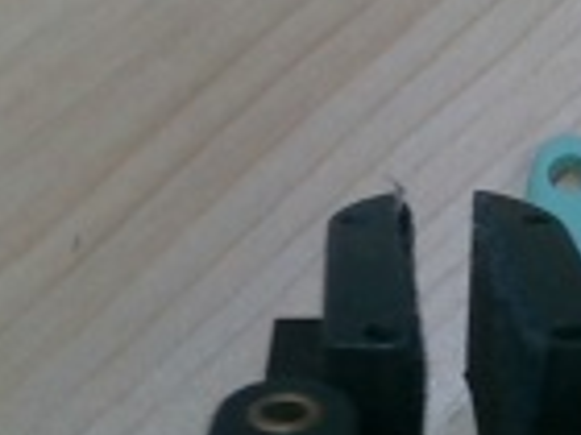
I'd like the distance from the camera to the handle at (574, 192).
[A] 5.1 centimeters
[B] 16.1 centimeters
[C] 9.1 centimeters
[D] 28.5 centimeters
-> [B]
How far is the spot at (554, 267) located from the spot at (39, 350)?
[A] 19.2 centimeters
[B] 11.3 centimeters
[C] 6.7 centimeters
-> [B]
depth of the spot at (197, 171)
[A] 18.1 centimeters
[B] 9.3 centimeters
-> [A]
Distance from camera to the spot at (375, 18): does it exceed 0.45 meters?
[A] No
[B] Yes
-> [A]
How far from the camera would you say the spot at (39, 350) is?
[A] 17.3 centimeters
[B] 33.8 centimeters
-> [A]
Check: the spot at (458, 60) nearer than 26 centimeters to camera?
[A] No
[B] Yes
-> [B]
